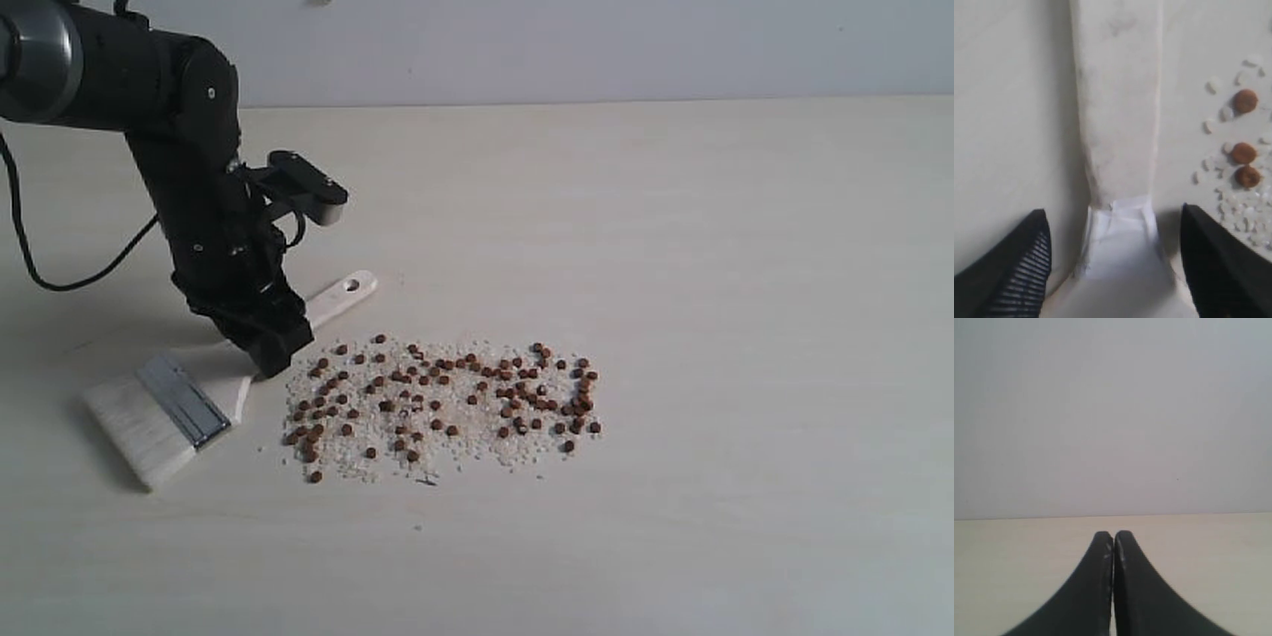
- In this picture, how far from the camera is the brush handle @ 1116,120?
(A) 0.055 metres
(B) 0.100 metres
- (B) 0.100 metres
- In this picture, how far from the camera is the spot at pixel 1205,118?
(A) 0.073 metres
(B) 0.047 metres
(C) 0.172 metres
(D) 0.112 metres
- (D) 0.112 metres
- In this picture, how far from the camera is the spot at pixel 1202,181?
(A) 0.255 metres
(B) 0.538 metres
(C) 0.121 metres
- (C) 0.121 metres
- In this picture, how far from the camera is the spot at pixel 1107,148?
(A) 0.103 metres
(B) 0.219 metres
- (A) 0.103 metres
- In this picture, how far from the camera is the spot at pixel 1184,250?
(A) 0.176 metres
(B) 0.116 metres
- (B) 0.116 metres
- In this picture, how far from the camera is the spot at pixel 1080,72?
(A) 0.095 metres
(B) 0.334 metres
(C) 0.220 metres
(D) 0.145 metres
- (A) 0.095 metres
- If I'm looking through this camera, how far away is the spot at pixel 1246,199?
(A) 0.516 metres
(B) 0.123 metres
(C) 0.252 metres
- (B) 0.123 metres
- How much distance separates the camera from the spot at pixel 1150,26?
(A) 0.176 metres
(B) 0.091 metres
(C) 0.047 metres
- (B) 0.091 metres
